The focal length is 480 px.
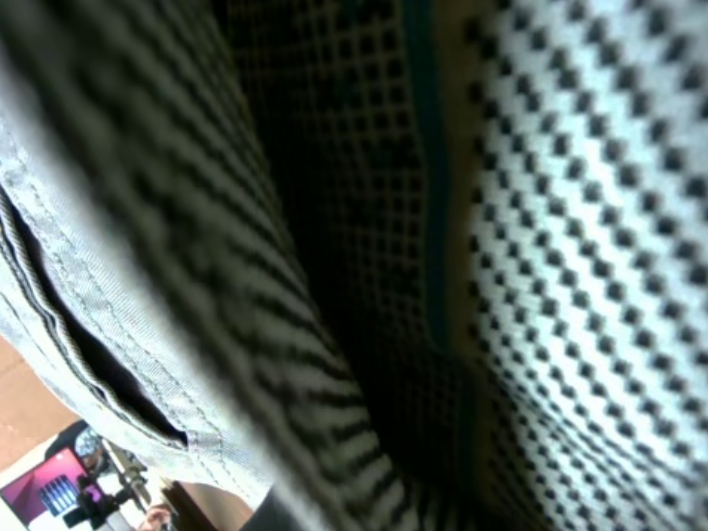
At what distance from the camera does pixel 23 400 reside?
883 mm

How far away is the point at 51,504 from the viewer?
11.943 ft

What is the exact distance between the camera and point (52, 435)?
933 mm

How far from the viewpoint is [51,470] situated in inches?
146.57

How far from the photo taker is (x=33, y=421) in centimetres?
90.4

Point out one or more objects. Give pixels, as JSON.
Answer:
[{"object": "gray cloth", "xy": [91, 280]}]

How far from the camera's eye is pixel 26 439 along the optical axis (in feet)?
2.952

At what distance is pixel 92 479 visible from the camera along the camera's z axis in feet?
11.801
